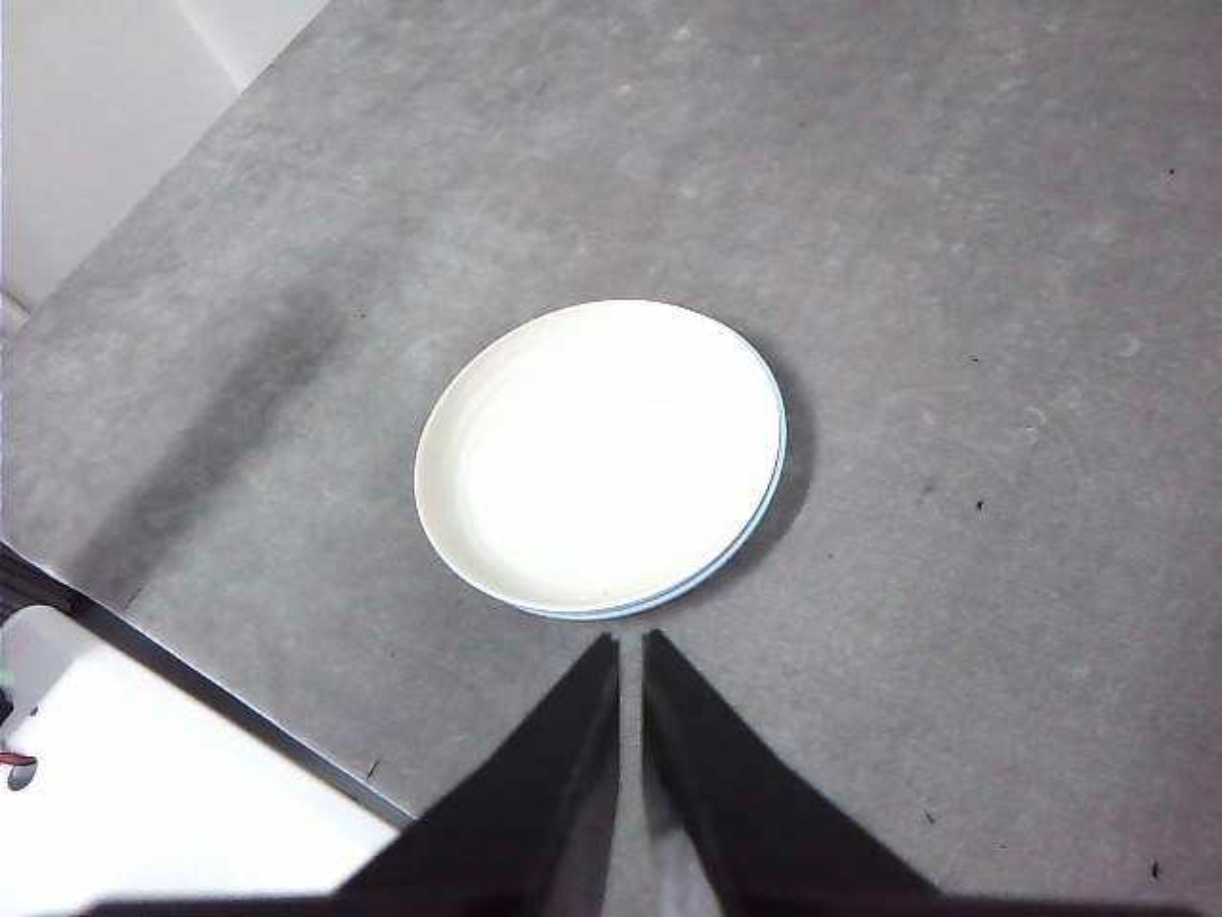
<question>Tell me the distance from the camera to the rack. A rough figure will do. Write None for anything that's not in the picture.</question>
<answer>None</answer>
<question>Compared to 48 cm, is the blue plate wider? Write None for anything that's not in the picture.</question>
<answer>no</answer>
